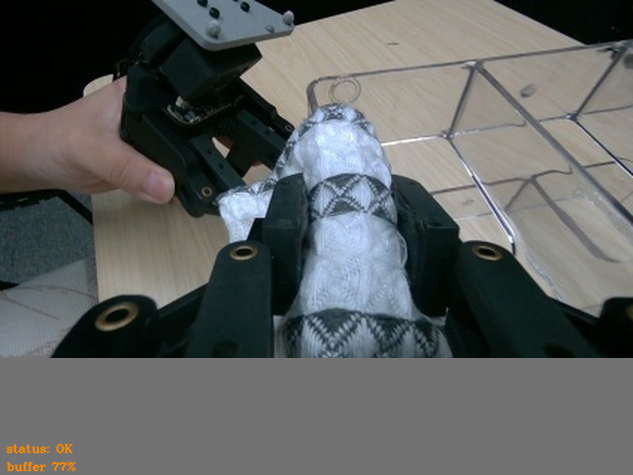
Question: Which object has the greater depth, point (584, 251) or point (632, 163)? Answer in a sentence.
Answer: I'd go with point (632, 163).

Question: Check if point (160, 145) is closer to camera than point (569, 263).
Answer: Yes

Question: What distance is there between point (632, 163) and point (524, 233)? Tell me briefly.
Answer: Straight line: 14 centimeters.

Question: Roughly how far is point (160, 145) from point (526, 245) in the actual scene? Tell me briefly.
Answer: Approximately 26 centimeters.

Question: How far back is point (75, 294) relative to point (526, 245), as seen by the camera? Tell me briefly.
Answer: About 4 centimeters further away.

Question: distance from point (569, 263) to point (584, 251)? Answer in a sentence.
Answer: The distance is about 2 centimeters.

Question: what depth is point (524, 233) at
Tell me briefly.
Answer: About 25 centimeters from the camera.

